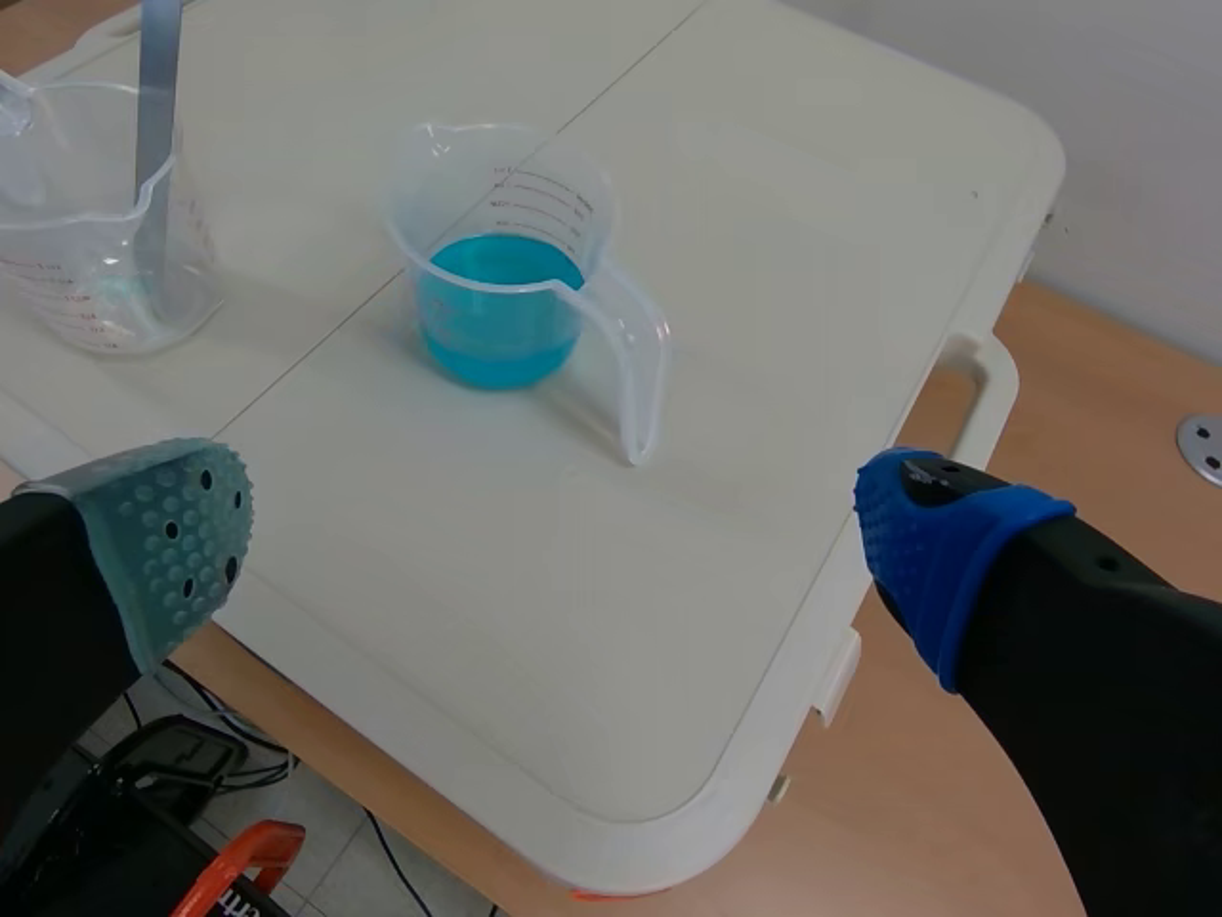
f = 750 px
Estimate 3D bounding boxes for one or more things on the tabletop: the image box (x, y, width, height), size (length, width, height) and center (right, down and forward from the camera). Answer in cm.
clear plastic measuring cup: [390, 124, 280, 340]; [13.5, 9.1, 8.1]; [-3.8, -6.8, 33.2] cm

